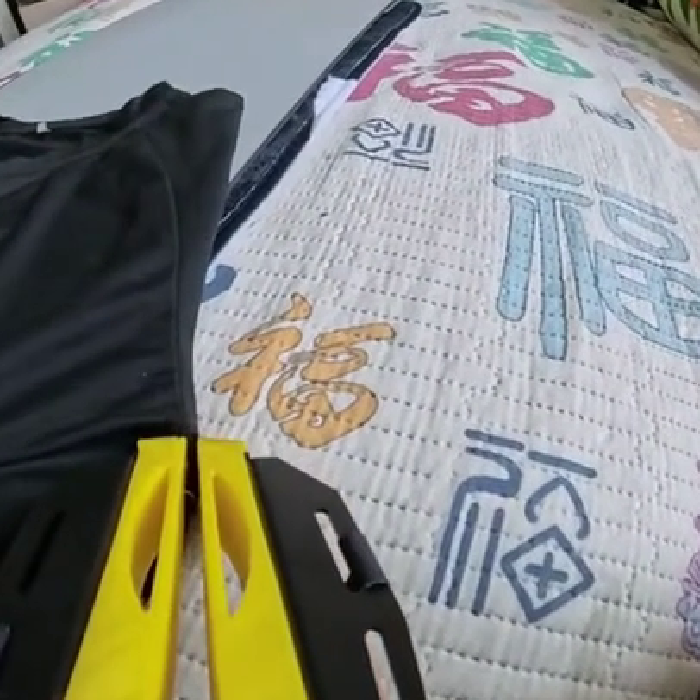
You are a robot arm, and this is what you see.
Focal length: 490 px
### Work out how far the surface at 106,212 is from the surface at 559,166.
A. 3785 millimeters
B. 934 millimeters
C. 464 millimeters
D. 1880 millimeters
C.

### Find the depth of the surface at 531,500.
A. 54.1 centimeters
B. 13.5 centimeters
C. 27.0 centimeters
C.

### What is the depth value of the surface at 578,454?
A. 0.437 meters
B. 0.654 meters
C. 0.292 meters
C.

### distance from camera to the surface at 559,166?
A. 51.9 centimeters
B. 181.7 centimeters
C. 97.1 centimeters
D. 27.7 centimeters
A.

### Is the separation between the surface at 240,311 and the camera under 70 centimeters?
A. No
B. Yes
B.

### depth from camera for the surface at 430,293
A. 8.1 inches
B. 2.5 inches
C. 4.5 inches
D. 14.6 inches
D.

